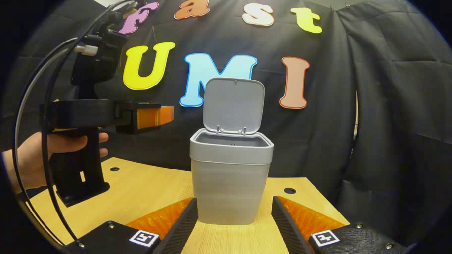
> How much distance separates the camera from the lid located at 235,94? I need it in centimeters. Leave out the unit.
48.2
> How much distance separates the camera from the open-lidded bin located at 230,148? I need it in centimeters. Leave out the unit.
32.5
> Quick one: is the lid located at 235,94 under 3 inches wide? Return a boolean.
False
